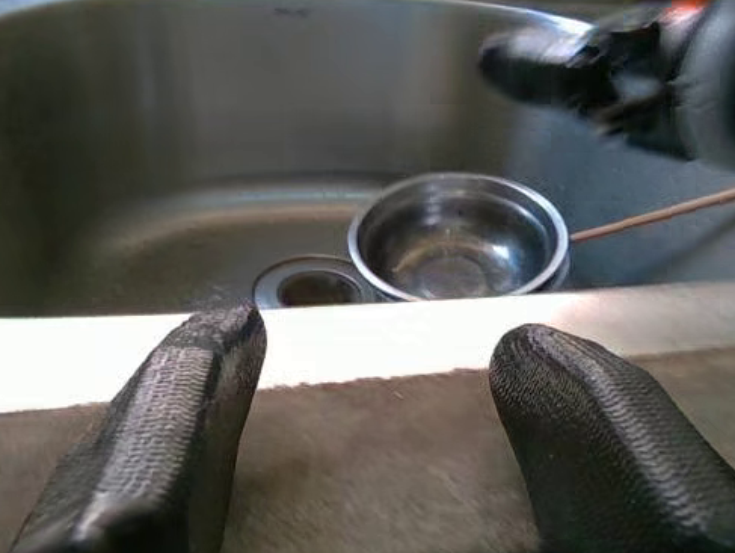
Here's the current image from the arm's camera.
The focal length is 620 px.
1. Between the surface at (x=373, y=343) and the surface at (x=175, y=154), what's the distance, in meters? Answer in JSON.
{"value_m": 0.451}
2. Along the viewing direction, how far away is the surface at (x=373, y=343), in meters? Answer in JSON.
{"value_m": 0.121}
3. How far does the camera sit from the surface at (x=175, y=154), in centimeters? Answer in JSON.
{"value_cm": 52.3}
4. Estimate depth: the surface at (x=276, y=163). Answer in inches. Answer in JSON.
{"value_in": 22.5}
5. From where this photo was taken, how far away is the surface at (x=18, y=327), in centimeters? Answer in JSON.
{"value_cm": 11.8}
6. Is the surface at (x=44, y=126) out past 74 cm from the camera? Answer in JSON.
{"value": false}
